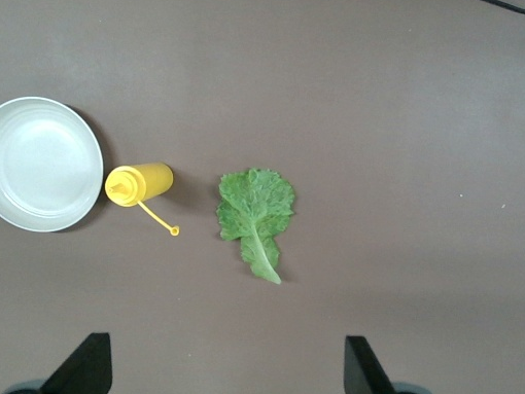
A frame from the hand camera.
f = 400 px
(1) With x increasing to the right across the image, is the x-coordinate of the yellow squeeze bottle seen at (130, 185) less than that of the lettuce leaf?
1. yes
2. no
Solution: 1
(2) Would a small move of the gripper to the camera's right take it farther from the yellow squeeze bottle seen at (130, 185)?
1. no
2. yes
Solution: 2
